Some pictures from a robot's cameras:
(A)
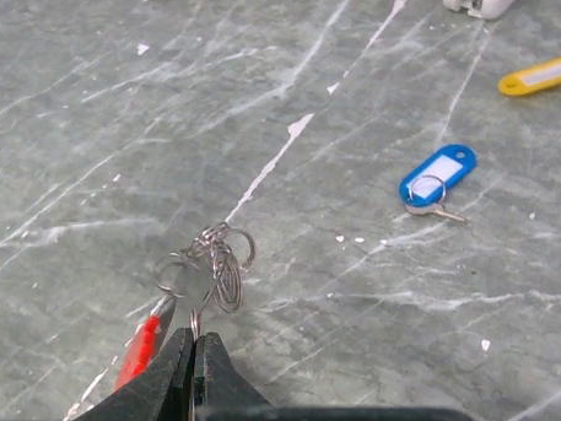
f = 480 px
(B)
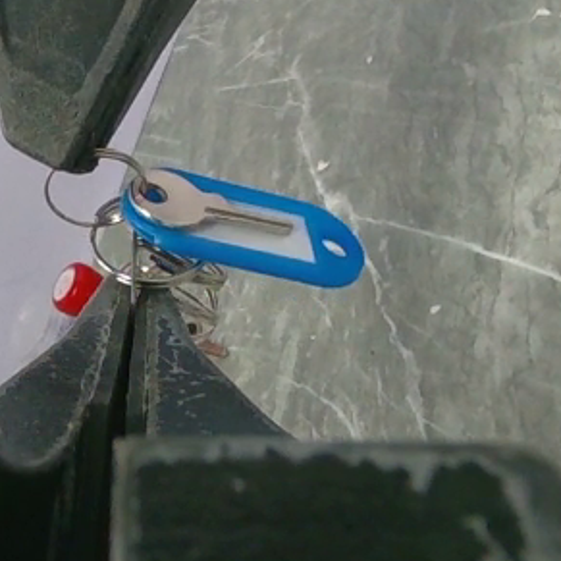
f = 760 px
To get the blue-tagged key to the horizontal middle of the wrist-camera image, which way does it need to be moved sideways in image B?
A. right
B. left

A.

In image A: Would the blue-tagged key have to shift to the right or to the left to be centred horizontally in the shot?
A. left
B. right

A.

